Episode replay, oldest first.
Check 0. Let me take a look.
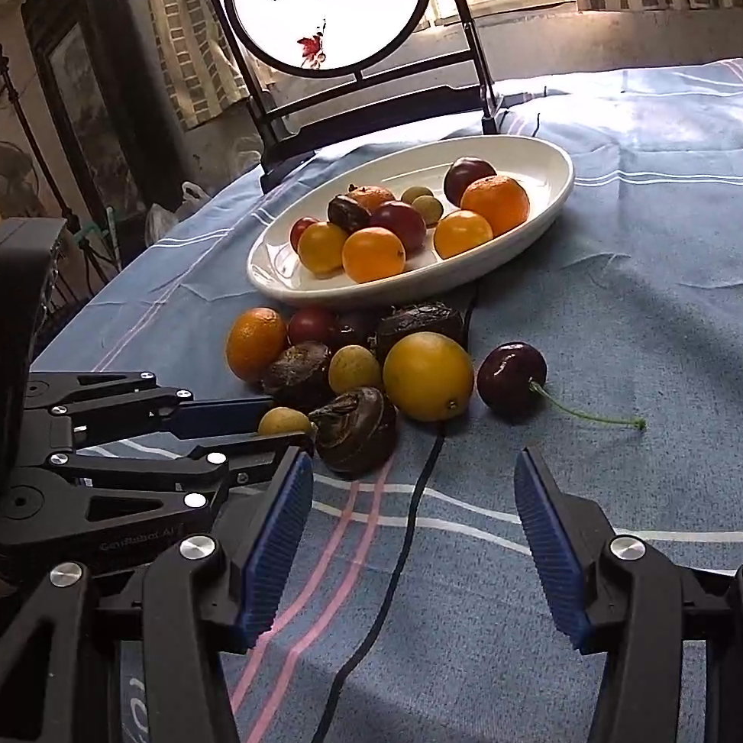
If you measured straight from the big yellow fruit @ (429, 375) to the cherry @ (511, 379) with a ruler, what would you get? Approximately 3.3 centimetres
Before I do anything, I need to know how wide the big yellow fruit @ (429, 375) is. Approximately 4.0 centimetres
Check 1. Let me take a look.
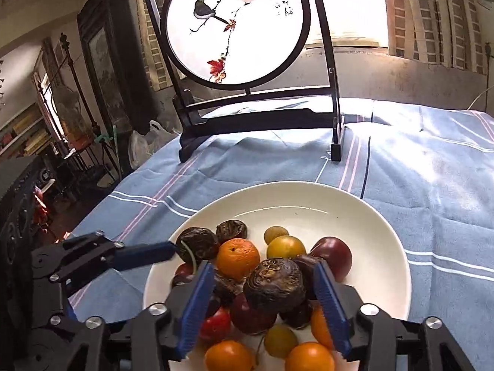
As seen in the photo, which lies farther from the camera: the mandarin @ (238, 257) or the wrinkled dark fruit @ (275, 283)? The mandarin
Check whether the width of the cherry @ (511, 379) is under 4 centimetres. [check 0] Yes
